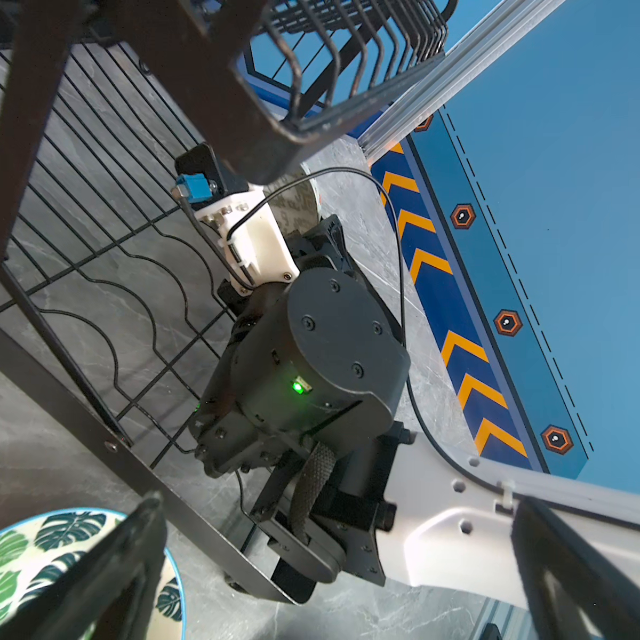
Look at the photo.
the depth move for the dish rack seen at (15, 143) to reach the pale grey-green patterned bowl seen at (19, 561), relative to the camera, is farther
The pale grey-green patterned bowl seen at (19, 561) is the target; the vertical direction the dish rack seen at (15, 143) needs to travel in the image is down.
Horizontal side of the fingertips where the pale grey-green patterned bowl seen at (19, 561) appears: left
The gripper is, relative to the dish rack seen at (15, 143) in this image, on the right.
